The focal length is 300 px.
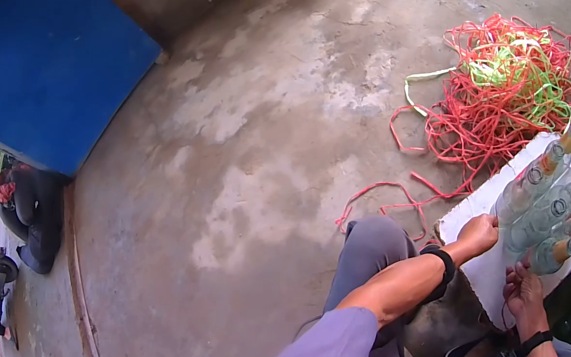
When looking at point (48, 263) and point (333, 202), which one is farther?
point (48, 263)

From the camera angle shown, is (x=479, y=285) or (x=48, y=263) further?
(x=48, y=263)

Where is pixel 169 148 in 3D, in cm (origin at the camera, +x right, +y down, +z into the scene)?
(-57.6, -14.2, 139.5)

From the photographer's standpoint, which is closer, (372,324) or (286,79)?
(372,324)

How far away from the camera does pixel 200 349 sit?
37.90 inches

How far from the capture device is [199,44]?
1.622 metres

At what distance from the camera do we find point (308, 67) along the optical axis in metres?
1.228

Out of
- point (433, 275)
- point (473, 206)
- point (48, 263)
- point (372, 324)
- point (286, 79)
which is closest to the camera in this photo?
point (372, 324)

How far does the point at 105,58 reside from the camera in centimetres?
143.1

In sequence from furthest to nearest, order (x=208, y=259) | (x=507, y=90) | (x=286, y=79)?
(x=286, y=79)
(x=208, y=259)
(x=507, y=90)

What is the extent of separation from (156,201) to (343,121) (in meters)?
0.908

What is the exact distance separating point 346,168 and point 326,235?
238mm

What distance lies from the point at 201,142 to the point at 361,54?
2.640 feet

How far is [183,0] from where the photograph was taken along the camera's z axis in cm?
164.1

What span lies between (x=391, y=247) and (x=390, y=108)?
0.703 meters

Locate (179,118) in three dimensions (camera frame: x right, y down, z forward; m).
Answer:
(-0.542, -0.300, 1.433)

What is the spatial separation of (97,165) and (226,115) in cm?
102.8

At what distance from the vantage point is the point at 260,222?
1.059m

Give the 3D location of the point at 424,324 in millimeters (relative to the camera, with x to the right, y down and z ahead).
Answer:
(406, 441, 736)

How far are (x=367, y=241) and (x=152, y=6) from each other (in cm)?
196.7

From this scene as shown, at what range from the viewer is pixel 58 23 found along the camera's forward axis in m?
1.173

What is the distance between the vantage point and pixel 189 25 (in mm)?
1767

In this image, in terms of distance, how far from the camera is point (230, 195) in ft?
3.761
